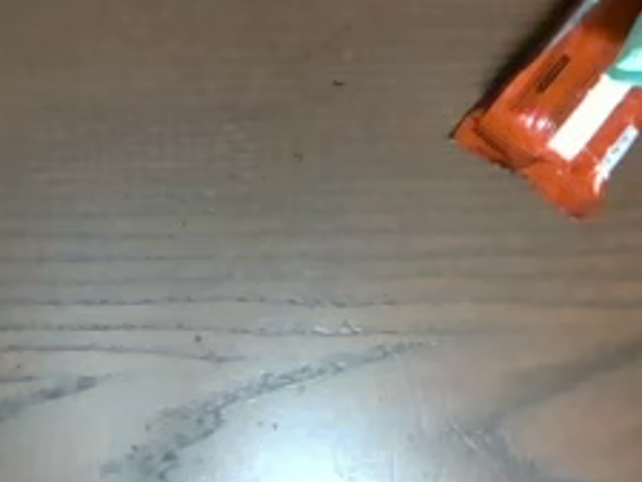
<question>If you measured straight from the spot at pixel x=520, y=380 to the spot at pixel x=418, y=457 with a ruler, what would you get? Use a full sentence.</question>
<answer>The actual distance between the spot at pixel x=520, y=380 and the spot at pixel x=418, y=457 is close to 1.7 inches.</answer>
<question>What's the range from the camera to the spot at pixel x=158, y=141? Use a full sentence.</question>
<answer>The z-distance from the camera to the spot at pixel x=158, y=141 is 11.6 inches.</answer>
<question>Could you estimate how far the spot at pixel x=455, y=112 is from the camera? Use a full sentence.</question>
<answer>The spot at pixel x=455, y=112 sits 12.0 inches from the camera.</answer>
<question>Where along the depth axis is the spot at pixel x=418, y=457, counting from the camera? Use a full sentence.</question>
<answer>From where the picture was taken, the spot at pixel x=418, y=457 is about 12.8 inches away.</answer>
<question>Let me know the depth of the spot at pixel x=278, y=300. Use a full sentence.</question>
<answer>Relative to the camera, the spot at pixel x=278, y=300 sits at a depth of 12.2 inches.</answer>
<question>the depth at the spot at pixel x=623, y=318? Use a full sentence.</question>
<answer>The range from the camera to the spot at pixel x=623, y=318 is 12.8 inches.</answer>
